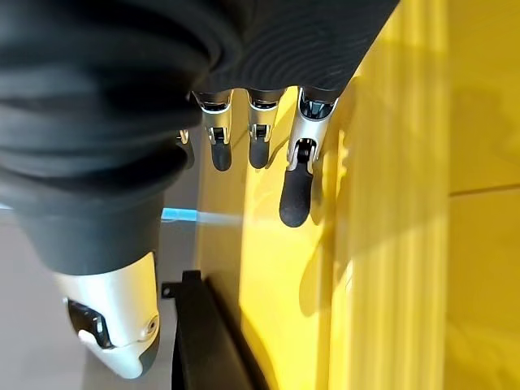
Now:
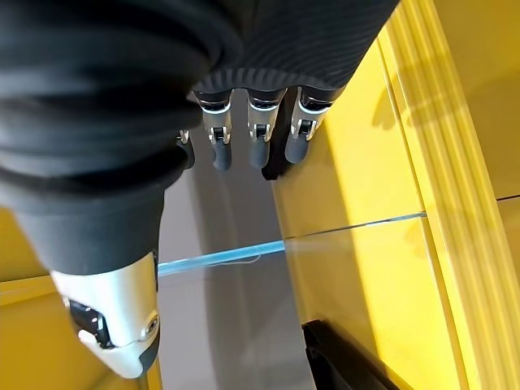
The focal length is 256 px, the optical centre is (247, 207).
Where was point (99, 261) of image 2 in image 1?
on the gripper
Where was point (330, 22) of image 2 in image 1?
on the gripper
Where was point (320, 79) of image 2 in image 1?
on the gripper
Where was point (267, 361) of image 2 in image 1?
hidden
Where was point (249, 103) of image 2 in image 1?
on the gripper
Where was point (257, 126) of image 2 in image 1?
on the gripper
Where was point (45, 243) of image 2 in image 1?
on the gripper
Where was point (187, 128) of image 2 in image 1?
on the gripper
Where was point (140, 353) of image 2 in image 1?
on the gripper
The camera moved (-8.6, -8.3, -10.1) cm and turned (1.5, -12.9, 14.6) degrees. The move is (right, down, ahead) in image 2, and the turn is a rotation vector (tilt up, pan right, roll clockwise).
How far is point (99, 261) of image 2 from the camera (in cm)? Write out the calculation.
In image 1: it moves with the camera, so can't triangulate
Depth ≈ 6.3 cm
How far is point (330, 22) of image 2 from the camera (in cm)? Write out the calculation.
In image 1: it moves with the camera, so can't triangulate
Depth ≈ 6.4 cm
